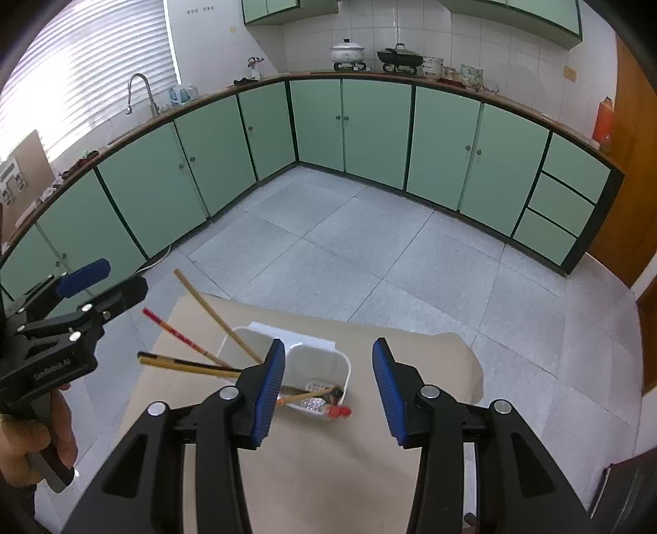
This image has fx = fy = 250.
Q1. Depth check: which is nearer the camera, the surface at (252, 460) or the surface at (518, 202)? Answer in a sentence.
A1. The nearer to the camera, of the surface at (252, 460) and the surface at (518, 202), is the surface at (252, 460).

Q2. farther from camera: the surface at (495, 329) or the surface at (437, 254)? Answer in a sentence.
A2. In terms of distance to the camera, between the surface at (495, 329) and the surface at (437, 254) the larger belongs to the surface at (437, 254).

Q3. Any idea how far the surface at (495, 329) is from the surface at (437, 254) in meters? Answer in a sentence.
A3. The Euclidean distance from the surface at (495, 329) to the surface at (437, 254) measures 0.49 m.

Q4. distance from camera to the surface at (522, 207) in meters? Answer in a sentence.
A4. The distance between the lens and the surface at (522, 207) is 1.01 m.

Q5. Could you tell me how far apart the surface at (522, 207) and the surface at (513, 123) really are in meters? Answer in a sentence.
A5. The surface at (513, 123) lies at a distance from the surface at (522, 207) of about 0.46 m.

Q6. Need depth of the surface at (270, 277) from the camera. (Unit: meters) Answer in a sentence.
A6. From the viewpoint of this photo, the surface at (270, 277) is 1.18 m away.

